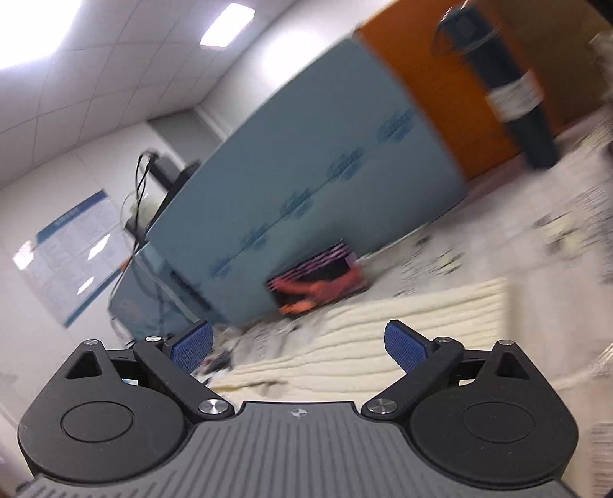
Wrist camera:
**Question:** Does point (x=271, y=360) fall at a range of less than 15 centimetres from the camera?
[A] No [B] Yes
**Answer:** [A]

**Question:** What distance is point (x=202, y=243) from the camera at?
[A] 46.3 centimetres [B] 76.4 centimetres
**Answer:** [A]

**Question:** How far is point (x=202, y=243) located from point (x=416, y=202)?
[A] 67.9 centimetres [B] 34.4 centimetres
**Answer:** [B]

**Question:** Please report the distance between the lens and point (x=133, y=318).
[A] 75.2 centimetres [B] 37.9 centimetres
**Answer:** [A]

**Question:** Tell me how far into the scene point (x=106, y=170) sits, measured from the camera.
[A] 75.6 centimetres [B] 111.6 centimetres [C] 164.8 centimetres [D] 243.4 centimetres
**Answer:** [D]

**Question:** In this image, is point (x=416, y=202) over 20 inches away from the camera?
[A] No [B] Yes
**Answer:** [A]

